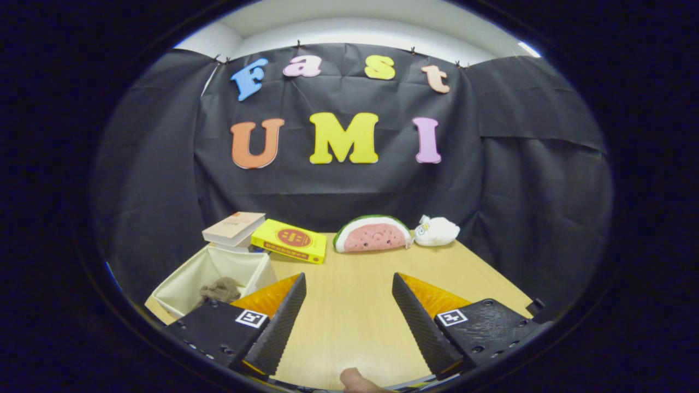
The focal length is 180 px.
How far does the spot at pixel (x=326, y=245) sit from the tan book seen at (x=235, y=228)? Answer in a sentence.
The distance separating the tan book seen at (x=235, y=228) and the spot at pixel (x=326, y=245) is roughly 38.4 centimeters.
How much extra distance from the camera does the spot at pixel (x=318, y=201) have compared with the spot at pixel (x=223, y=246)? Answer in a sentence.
The range offset of the spot at pixel (x=318, y=201) beyond the spot at pixel (x=223, y=246) is 44.4 centimeters.
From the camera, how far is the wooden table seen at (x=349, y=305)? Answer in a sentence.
In this image, the depth of the wooden table seen at (x=349, y=305) is roughly 36.1 centimeters.
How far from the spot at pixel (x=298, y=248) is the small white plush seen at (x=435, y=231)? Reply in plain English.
Straight-line distance, the small white plush seen at (x=435, y=231) to the spot at pixel (x=298, y=248): 52.2 centimeters.
